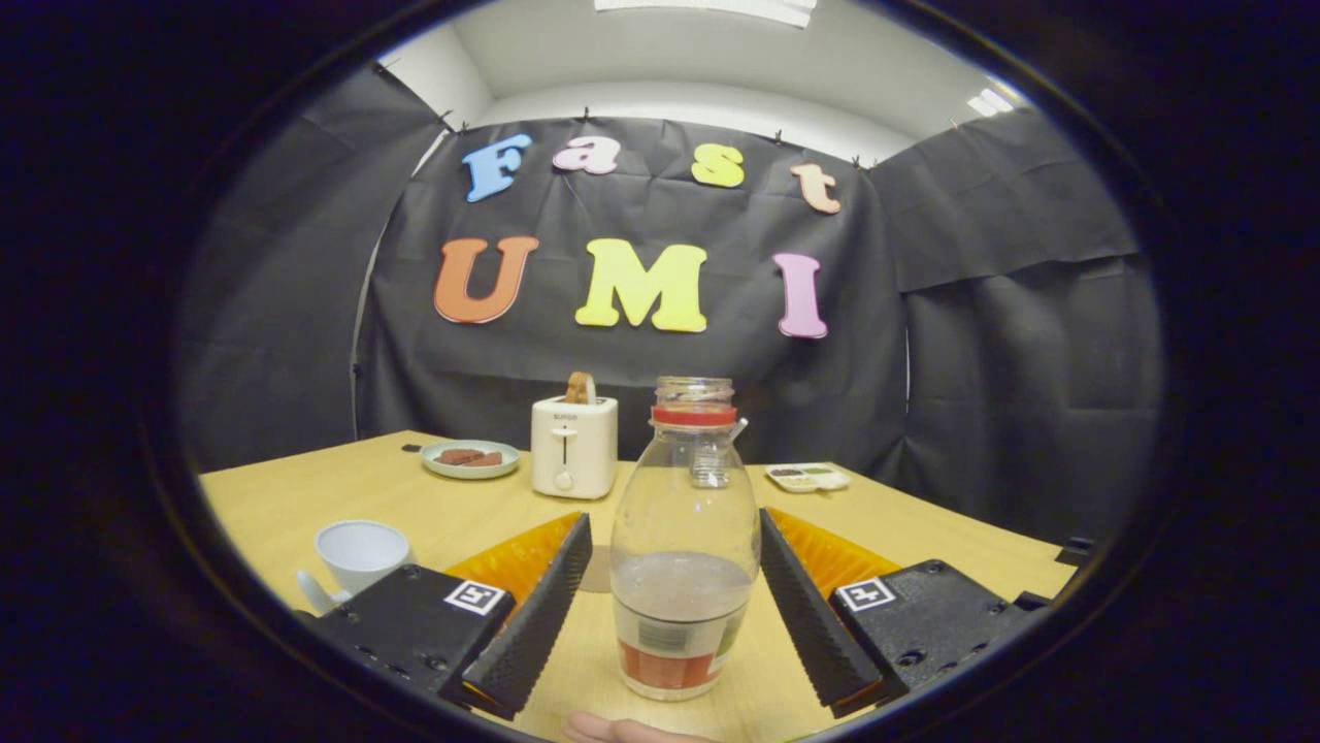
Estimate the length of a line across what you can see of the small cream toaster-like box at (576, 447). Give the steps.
Physical size ≈ 12.2 cm
Edge pixels: (530, 445), (617, 449)
Size in pixels = √((617 - 530)² + (449 - 445)²) = 87 px
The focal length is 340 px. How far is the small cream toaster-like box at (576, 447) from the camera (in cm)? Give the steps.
Depth = focal length × physical size / size in pixels = 340 × 12.2 / 87 = 47.7 cm
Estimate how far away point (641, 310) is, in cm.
85.2
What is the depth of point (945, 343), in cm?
82.2
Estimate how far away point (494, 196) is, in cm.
82.1
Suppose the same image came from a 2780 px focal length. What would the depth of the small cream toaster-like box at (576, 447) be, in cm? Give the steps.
Depth = focal length × physical size / size in pixels = 2780 × 12.2 / 87 = 389.8 cm
